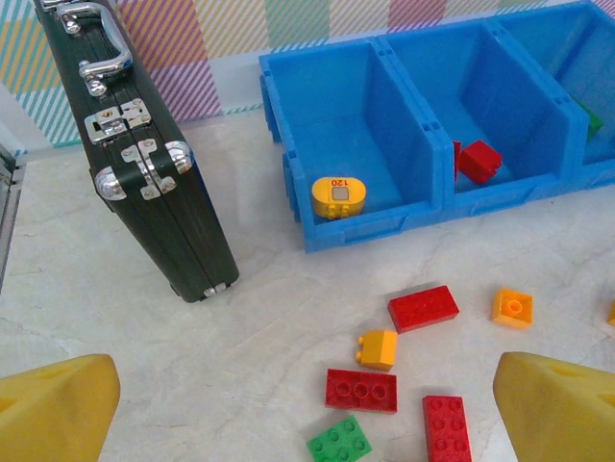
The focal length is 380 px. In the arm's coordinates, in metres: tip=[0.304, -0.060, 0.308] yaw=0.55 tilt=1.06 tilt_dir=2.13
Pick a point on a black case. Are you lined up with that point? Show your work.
Black case: at (144, 144)
Where the gripper would land if lowered straight down: (312, 459)
Offset right in the image ≈ -0.104 m
Offset up in the image ≈ 0.163 m
Image right, in the arm's axes = (cos(yaw), sin(yaw)) = (cos(0.55), sin(0.55)) = (0.853, 0.523)
Image up, in the arm's axes = (-sin(yaw), cos(yaw)) = (-0.523, 0.853)
Move = offset right × image right + offset up × image up = -0.104 × (0.853, 0.523) + 0.163 × (-0.523, 0.853) = (-0.174, 0.085) m
New position = tip + move = (0.304, -0.060) + (-0.174, 0.085) = (0.130, 0.025) m
Distance to move = √((-0.174)² + 0.085²) = 0.194 m
Lined up (within 0.02 m)? 0.194 ≥ 0.02, so no
